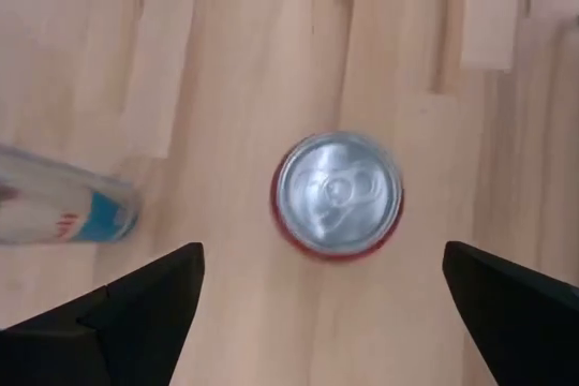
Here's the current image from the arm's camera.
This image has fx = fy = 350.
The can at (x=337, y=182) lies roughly 5 centimeters from the fingertips.
